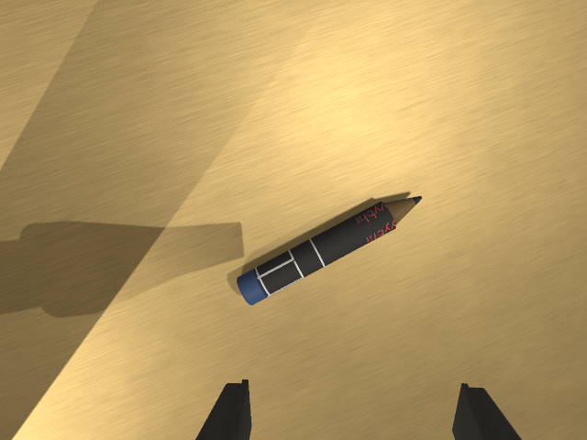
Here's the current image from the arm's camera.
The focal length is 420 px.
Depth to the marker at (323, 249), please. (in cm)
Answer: 21.0 cm
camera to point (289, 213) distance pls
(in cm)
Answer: 21.6 cm
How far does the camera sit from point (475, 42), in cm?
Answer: 20.4 cm
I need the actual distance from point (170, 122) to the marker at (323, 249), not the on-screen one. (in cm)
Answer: 9.3 cm
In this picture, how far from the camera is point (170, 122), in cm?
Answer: 18.9 cm
